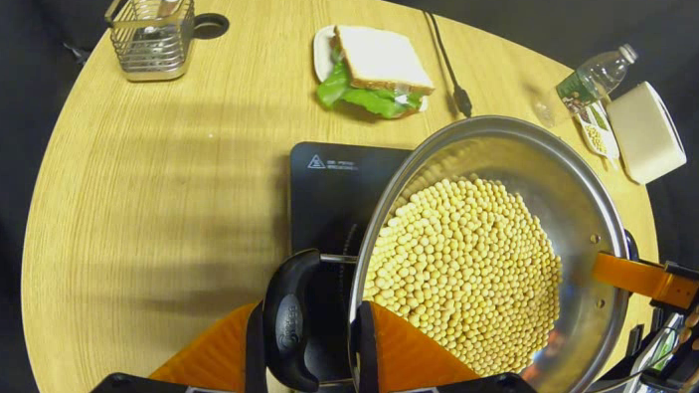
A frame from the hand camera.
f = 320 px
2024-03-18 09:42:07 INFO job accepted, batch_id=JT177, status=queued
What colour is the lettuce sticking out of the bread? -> Green
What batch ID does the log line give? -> The batch ID in the log line is JT177.
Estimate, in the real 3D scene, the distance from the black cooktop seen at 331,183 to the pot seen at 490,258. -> 13.4 cm
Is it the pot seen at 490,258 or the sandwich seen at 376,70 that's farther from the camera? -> the sandwich
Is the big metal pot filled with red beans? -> No, the beans are pale yellow.
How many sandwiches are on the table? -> Just one
